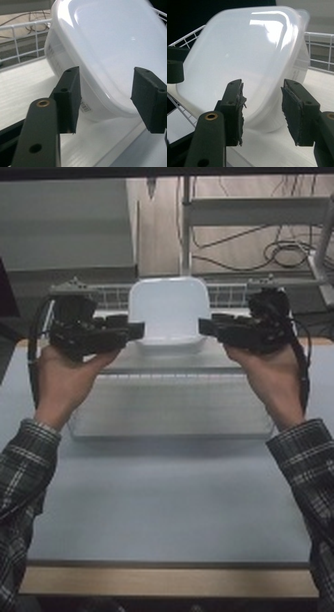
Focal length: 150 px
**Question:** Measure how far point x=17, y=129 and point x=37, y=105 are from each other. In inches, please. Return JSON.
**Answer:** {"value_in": 0.6}

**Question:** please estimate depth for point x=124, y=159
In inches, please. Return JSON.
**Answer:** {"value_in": 12.8}

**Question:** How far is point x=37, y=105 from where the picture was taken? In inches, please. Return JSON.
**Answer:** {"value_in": 3.0}

